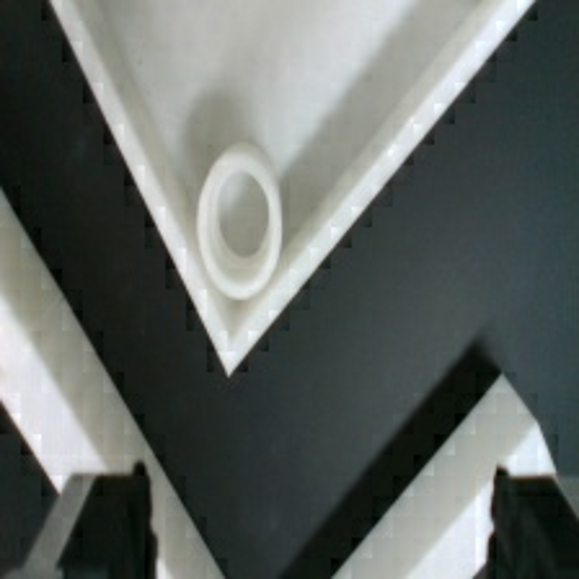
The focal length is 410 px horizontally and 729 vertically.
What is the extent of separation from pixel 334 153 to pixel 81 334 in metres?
0.123

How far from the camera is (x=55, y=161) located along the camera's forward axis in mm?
176

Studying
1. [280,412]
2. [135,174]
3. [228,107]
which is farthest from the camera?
[280,412]

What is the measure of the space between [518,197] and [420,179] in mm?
47

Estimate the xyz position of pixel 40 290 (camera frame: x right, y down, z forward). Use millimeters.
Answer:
(-109, 1, 176)

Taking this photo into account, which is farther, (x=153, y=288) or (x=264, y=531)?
(x=264, y=531)

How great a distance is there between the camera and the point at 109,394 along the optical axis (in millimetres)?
187

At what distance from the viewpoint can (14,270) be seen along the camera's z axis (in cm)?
17.0

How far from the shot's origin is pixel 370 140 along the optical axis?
18.1 centimetres

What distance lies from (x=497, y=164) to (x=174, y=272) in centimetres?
14.9

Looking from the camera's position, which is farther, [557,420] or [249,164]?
[557,420]

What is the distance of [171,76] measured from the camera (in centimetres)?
17.2

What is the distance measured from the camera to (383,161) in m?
0.157

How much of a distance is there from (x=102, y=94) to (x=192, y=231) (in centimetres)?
4.4

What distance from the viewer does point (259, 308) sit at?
0.544 feet

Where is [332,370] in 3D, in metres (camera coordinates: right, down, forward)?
(0.019, 0.024, 0.198)

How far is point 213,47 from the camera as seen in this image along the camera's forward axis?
0.171m

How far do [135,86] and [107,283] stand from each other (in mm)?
52

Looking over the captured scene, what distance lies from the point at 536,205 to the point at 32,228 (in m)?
0.227

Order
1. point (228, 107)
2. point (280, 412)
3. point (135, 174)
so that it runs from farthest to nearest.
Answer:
point (280, 412) > point (228, 107) > point (135, 174)

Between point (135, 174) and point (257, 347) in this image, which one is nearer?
point (135, 174)

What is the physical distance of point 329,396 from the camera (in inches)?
7.89

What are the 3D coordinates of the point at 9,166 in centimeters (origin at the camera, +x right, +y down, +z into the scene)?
(-12.2, -2.8, 17.5)
